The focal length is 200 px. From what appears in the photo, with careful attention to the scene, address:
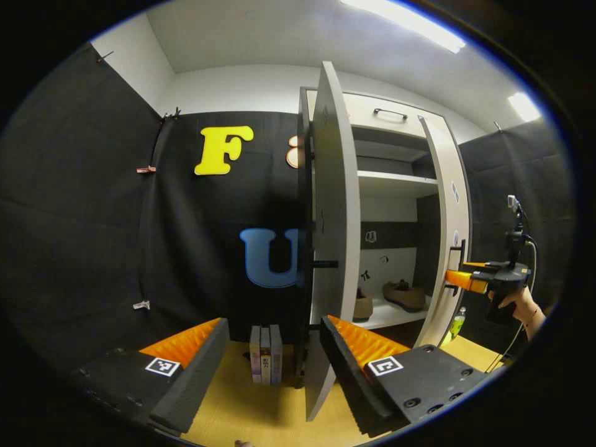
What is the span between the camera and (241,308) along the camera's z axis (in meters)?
0.86

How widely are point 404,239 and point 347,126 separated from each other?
0.69 m

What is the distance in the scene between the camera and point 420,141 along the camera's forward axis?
20.36 inches

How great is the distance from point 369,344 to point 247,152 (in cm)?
98.4

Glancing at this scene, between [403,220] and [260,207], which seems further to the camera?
[260,207]

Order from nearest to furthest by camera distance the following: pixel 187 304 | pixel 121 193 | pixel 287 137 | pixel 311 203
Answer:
pixel 311 203, pixel 121 193, pixel 187 304, pixel 287 137

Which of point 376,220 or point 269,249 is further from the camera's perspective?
point 269,249

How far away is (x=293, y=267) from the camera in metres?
0.92

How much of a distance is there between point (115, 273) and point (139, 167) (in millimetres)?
559

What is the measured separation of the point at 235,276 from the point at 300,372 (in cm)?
57.2

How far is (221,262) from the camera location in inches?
33.56

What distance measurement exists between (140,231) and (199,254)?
322mm

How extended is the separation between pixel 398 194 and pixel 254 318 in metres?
0.91

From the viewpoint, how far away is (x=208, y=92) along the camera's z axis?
2.970 ft

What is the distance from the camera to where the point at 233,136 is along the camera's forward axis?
0.89 m

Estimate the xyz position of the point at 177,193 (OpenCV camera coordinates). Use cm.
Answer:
(-57.0, -16.9, 81.1)

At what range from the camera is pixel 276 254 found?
2.978ft

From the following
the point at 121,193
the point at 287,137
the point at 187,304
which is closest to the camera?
the point at 121,193

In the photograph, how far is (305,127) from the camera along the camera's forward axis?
0.46 metres

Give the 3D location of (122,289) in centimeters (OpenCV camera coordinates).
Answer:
(-72.3, 31.6, 54.1)

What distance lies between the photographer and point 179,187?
81.5cm

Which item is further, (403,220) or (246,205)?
(246,205)

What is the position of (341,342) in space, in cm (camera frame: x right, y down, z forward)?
(2.9, 8.1, 9.9)
